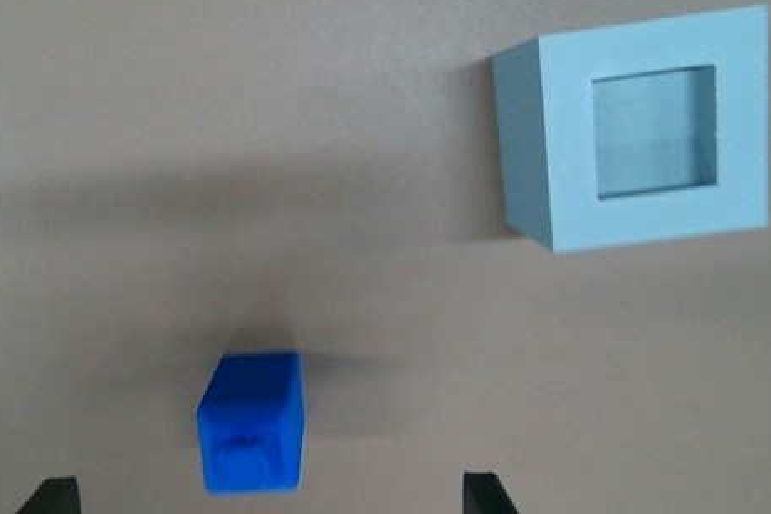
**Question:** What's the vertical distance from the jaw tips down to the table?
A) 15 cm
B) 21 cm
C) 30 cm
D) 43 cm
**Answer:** B

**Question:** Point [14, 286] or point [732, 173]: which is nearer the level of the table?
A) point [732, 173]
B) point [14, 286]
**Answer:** B

